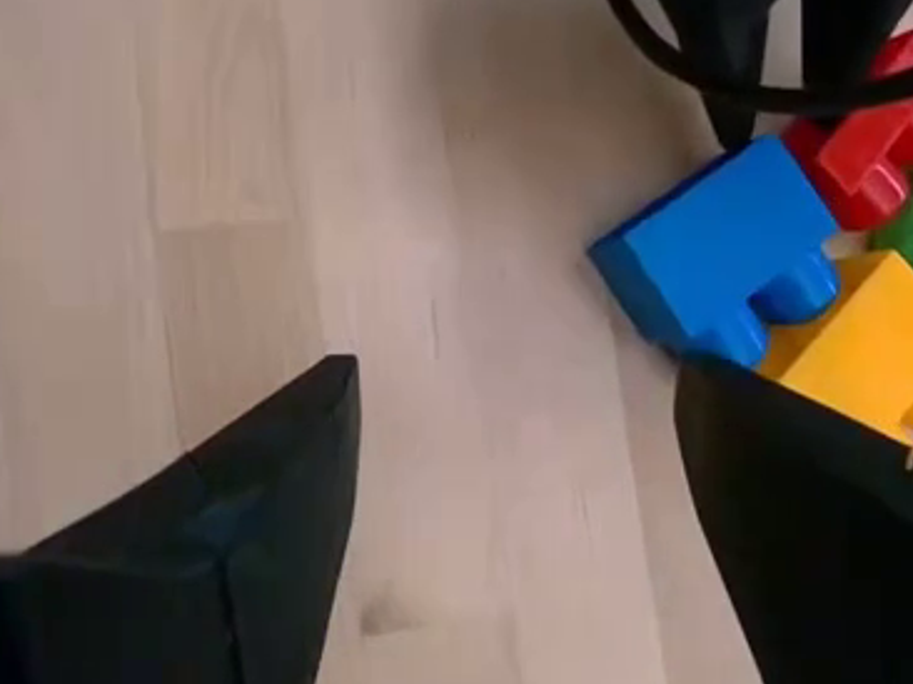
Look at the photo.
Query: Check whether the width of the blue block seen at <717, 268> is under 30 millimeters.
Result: nope
